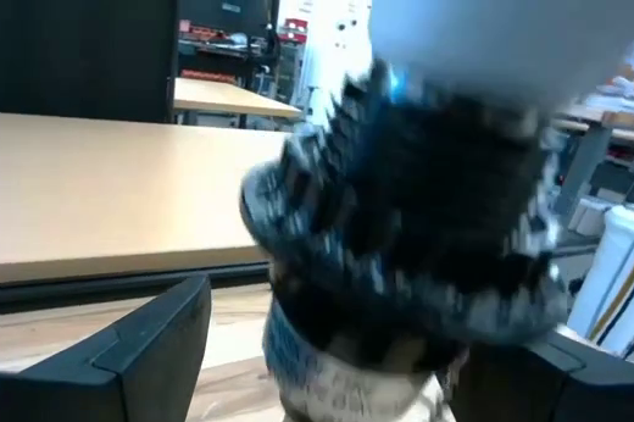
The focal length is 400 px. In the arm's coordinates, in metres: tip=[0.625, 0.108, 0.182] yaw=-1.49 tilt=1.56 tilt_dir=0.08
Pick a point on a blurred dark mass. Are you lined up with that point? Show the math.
Blurred dark mass: pixel (409, 232)
Going straight down, the gripper lands: below the image
Gap right in the image ~ 0.004 m
Gap up in the image ~ -0.036 m, after correcting for the viewing angle (in raw pixels, the point is above the landing spot)
Image right, in the arm's axes = (cos(yaw), sin(yaw)) = (cos(-1.49), sin(-1.49)) = (0.081, -0.997)
Image up, in the arm's axes = (-sin(yaw), cos(yaw)) = (0.997, 0.081)
Move = gap right * image right + gap up * image up = 0.004 * (0.081, -0.997) + (-0.036) * (0.997, 0.081) = (-0.036, -0.007) m
New position = tip + move = (0.625, 0.108) + (-0.036, -0.007) = (0.589, 0.101) m
Distance to move = sqrt((-0.036)**2 + (-0.007)**2) = 0.037 m
Lined up (within 0.02 m)? 0.037 >= 0.02, so no
